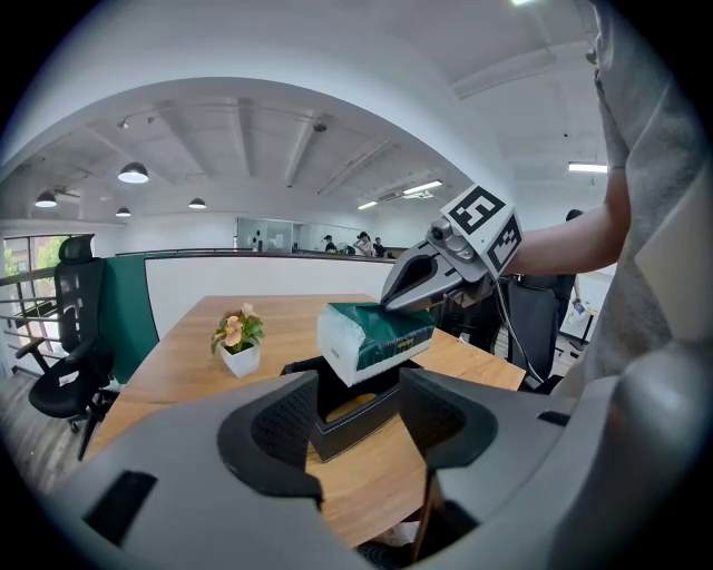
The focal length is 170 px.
In terms of distance from the camera, does the point at <244, 300> exceed the point at <437, 261>? Answer: Yes
At what distance from the camera does the box @ <355, 414> appear? Report lengths in metres. Use a full sentence. Answer: The depth of the box @ <355, 414> is 0.177m.
Answer this for the image: the point at <388, 175> closer to the camera than the point at <459, 169>? Answer: No
What's the 3D distance the box @ <355, 414> to the point at <422, 165>? Report lengths in metres. Use a full sentence. Answer: Taking depth into account, the box @ <355, 414> and the point at <422, 165> are 4.752m apart.
